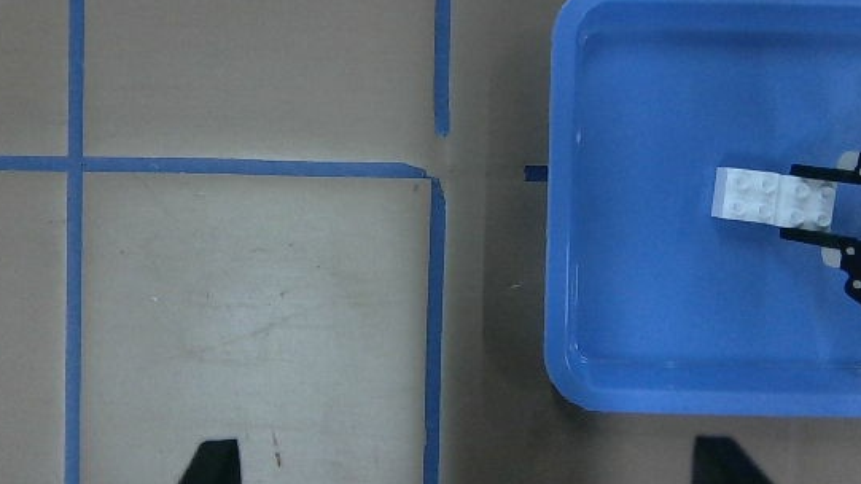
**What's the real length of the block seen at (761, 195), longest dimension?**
71 millimeters

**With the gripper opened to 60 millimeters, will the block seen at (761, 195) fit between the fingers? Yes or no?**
yes

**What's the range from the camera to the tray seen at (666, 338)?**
484 millimeters

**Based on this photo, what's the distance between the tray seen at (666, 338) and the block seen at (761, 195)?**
110 millimeters

